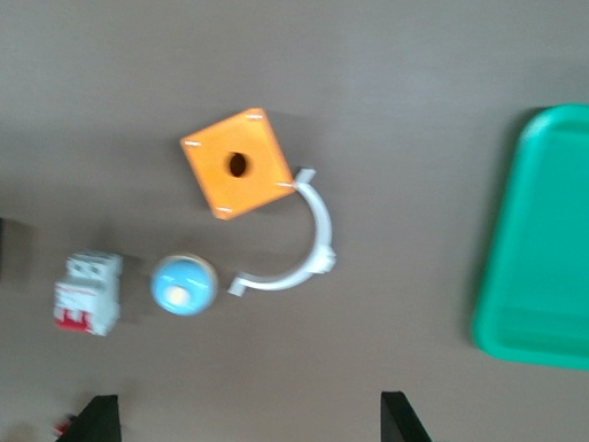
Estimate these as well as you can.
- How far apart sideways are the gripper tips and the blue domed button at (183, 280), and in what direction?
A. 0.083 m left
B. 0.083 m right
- A
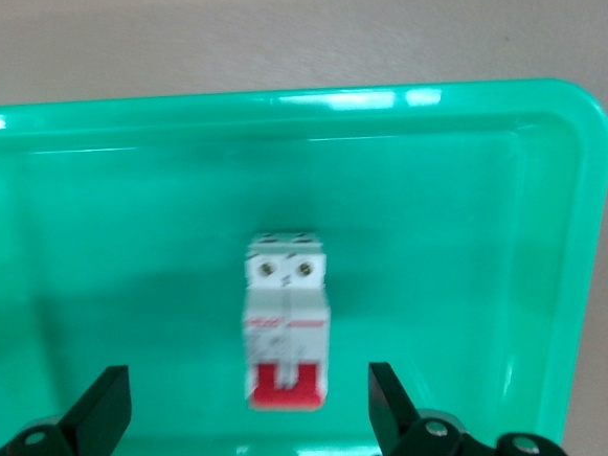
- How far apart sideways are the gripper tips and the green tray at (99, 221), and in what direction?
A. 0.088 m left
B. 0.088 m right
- A
